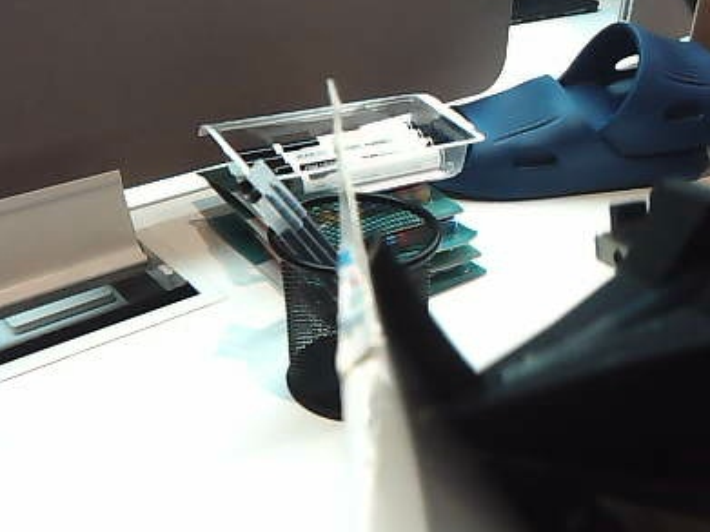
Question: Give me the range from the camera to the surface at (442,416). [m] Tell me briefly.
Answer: Somewhere near 0.150 meters.

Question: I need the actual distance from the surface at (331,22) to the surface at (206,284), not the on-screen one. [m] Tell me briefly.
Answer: Approximately 0.251 meters.

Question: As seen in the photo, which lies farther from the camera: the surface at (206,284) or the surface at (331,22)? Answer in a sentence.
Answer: The surface at (331,22) lies farther out.

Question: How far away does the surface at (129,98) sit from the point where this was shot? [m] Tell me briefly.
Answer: 0.617 meters or so.

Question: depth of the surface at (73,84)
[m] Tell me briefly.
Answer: Somewhere near 0.590 meters.

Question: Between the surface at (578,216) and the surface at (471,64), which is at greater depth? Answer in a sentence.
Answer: The surface at (471,64) is deeper.

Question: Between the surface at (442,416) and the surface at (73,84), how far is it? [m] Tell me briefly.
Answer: About 0.507 meters apart.

